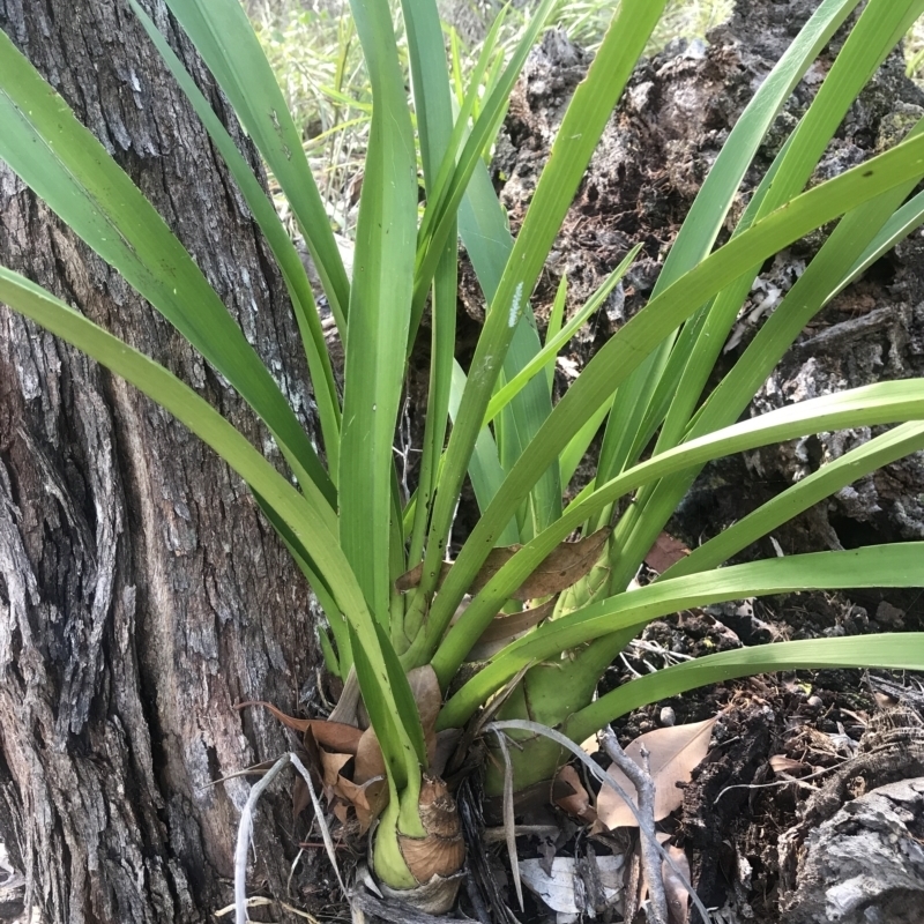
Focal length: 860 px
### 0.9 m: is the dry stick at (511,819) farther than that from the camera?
Nope

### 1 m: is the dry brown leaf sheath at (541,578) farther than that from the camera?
Nope

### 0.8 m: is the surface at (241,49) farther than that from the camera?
Nope

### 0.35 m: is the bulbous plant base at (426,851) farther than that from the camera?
Yep

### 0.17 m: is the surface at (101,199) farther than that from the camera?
Yep

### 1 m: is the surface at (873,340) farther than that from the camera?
Nope

